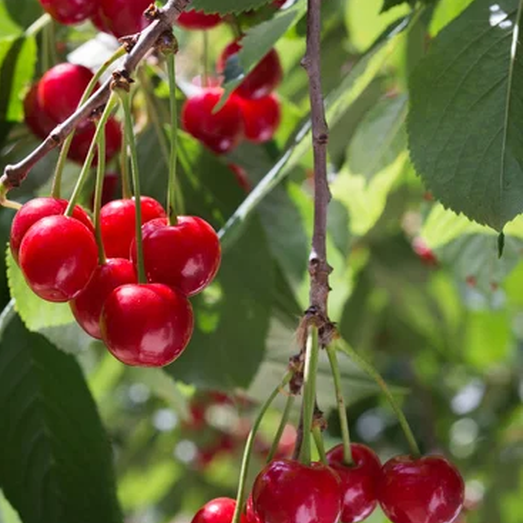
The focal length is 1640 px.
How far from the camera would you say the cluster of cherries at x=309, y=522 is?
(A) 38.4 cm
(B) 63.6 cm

(A)

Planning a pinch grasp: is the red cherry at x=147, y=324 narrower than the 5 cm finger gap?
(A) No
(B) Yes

(B)

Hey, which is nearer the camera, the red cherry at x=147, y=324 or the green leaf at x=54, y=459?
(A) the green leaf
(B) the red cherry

(B)

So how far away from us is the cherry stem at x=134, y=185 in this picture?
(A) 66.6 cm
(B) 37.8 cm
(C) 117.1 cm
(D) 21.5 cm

(B)

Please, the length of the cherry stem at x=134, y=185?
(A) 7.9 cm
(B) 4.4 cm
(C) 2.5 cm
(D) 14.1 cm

(B)

